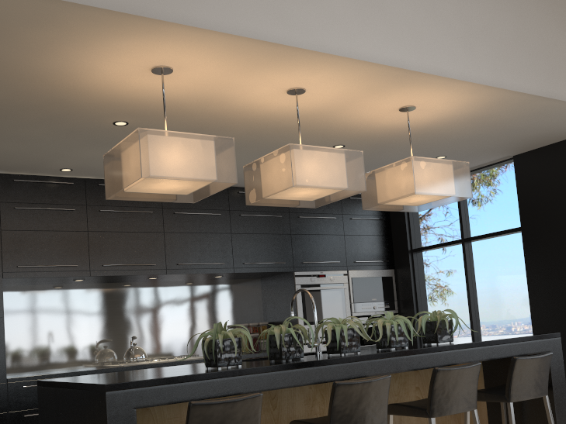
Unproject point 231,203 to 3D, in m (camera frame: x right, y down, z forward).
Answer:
(-0.51, -0.08, 6.95)

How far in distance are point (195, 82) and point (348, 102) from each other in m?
1.12

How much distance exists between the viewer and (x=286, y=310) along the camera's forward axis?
7303 millimetres

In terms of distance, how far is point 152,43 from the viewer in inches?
141

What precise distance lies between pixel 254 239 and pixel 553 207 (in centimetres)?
290

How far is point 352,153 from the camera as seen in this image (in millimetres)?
4210

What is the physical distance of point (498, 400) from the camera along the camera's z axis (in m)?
4.16

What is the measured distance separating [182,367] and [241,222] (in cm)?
308

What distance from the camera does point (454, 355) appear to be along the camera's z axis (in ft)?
13.0

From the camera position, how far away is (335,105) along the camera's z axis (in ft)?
15.6

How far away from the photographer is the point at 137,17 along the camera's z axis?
329 cm

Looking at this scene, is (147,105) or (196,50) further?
(147,105)

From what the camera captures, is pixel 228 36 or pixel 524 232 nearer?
pixel 228 36

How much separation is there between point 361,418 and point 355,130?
2.59 m

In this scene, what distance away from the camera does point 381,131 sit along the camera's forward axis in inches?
215

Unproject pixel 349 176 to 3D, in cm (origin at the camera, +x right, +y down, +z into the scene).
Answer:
(40, -21, 417)

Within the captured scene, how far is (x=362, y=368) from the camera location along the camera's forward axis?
3575mm

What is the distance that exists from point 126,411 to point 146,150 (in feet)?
4.28

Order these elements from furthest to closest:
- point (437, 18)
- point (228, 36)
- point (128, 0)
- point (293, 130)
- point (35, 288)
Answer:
point (35, 288)
point (293, 130)
point (437, 18)
point (228, 36)
point (128, 0)

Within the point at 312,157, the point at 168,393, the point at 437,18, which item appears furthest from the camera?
the point at 437,18

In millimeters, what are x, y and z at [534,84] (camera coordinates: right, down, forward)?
(1773, -899, 4872)

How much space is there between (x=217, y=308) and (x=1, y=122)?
11.2 feet
